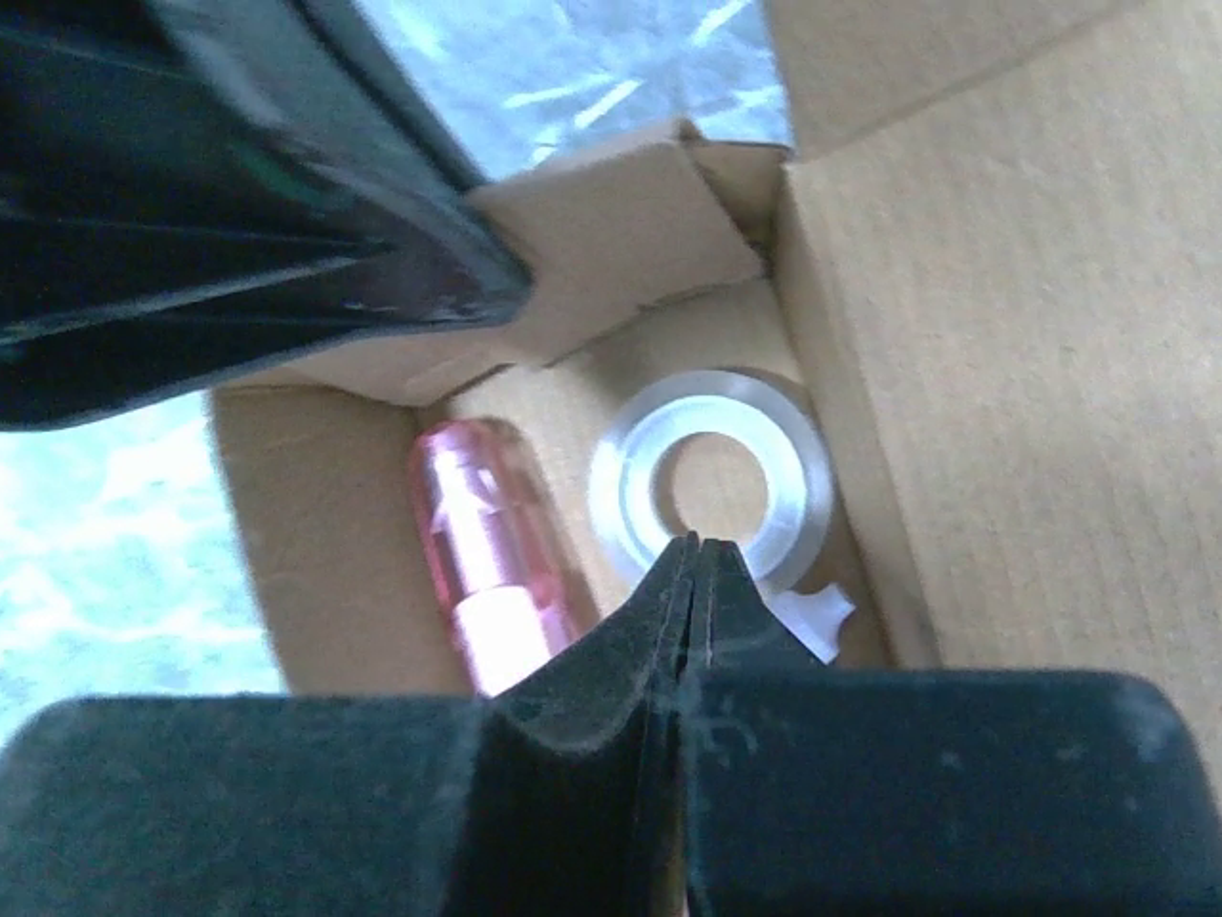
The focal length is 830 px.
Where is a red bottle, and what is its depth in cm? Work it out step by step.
Location: (493, 572)
Endpoints: (432, 570), (541, 537)
Apparent size = sqrt((541 - 432)^2 + (570 - 537)^2) = 114 px
Real size ≈ 2.5 cm
Depth = focal length * real size / apparent size = 830 * 2.5 / 114 = 18.2 cm
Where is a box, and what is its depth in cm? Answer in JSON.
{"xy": [1123, 268], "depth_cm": 10.5}
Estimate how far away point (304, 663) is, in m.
0.156
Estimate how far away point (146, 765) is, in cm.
3.2
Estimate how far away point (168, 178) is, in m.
0.091
